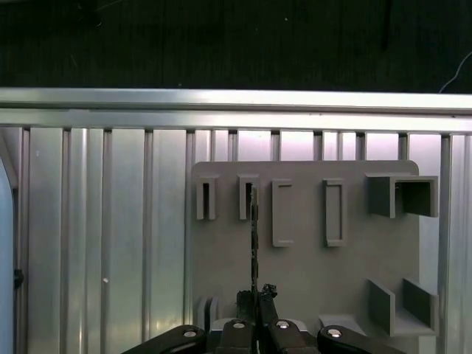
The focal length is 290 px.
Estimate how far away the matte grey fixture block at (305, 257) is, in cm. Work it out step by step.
Physical size ~ 20.8 cm
Opposite edges: (190, 257), (418, 257)
Apparent size = 418 - 190 = 228 px
Depth = focal length * physical size / apparent size = 290 * 20.8 / 228 = 26.5 cm
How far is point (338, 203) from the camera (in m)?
0.26
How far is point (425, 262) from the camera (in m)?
0.27
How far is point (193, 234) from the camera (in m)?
0.27
